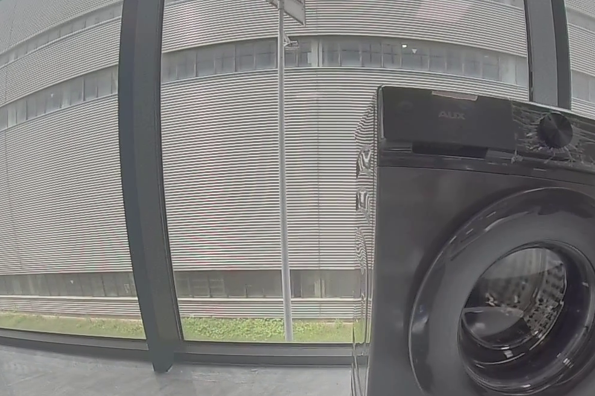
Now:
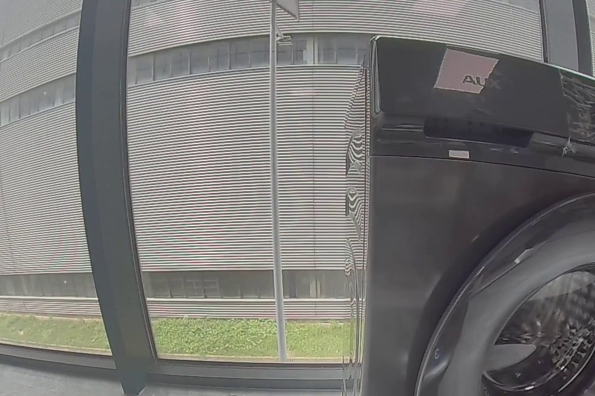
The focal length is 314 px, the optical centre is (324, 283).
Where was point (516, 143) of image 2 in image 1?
[476, 156]
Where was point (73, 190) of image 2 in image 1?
[110, 188]
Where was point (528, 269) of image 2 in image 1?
[491, 246]
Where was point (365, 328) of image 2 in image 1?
[373, 286]
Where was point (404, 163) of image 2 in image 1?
[397, 171]
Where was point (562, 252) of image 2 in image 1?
[516, 233]
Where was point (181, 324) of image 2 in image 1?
[207, 308]
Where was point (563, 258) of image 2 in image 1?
[517, 237]
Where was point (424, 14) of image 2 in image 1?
[423, 35]
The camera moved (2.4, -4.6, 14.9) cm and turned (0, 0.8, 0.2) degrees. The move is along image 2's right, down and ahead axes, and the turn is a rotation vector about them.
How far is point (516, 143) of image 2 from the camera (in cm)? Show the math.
Same point in image 1: (476, 156)
Lens distortion: too large to triangulate
Depth ≈ 27.3 cm
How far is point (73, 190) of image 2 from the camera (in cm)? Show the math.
Same point in image 1: (110, 188)
Lens distortion: too large to triangulate
Depth ≈ 90.3 cm
